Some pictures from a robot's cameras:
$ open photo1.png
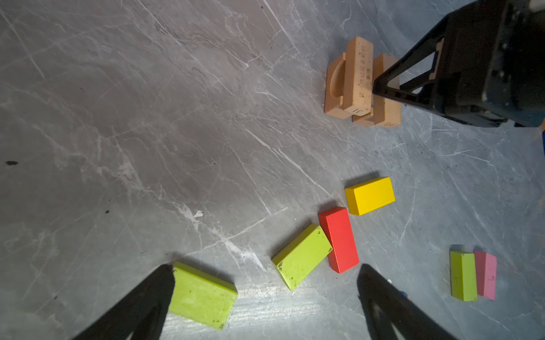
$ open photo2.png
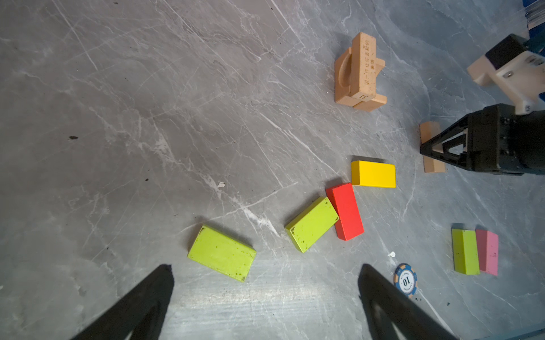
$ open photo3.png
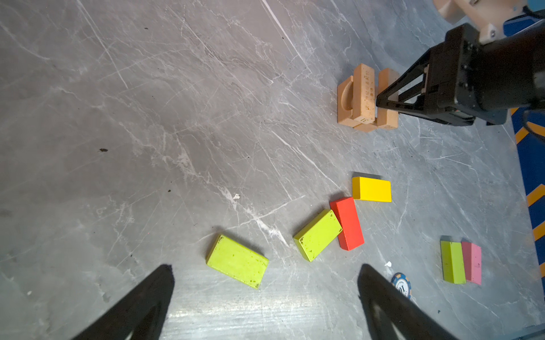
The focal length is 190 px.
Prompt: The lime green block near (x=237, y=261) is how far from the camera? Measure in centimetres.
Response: Approximately 19.8cm

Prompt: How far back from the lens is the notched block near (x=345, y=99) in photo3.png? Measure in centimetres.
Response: Approximately 28.5cm

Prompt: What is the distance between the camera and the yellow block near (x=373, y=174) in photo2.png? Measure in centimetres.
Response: Approximately 25.0cm

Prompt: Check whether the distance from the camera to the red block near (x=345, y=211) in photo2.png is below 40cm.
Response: Yes

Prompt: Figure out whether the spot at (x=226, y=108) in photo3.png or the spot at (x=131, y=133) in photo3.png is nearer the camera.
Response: The spot at (x=131, y=133) in photo3.png

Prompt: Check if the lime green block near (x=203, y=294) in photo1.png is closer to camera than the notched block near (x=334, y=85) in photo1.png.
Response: Yes

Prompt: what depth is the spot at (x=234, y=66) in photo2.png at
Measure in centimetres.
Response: Approximately 22.7cm

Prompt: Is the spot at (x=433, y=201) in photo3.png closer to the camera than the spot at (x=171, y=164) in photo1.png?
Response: No

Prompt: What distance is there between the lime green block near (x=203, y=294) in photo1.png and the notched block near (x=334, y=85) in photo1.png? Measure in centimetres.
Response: Approximately 24.5cm

